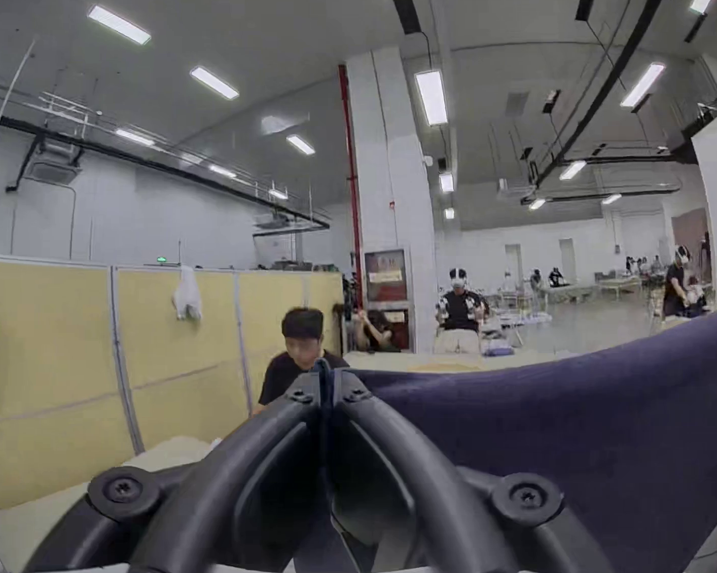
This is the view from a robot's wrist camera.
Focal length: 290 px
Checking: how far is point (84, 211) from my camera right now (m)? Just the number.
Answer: 5.1
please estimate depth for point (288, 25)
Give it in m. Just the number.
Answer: 3.2
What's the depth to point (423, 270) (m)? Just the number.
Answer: 4.1
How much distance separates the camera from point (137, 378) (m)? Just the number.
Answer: 1.2
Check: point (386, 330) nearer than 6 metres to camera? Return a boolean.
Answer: True
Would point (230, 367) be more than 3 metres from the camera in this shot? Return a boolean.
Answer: False
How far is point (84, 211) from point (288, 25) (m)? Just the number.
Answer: 6.9
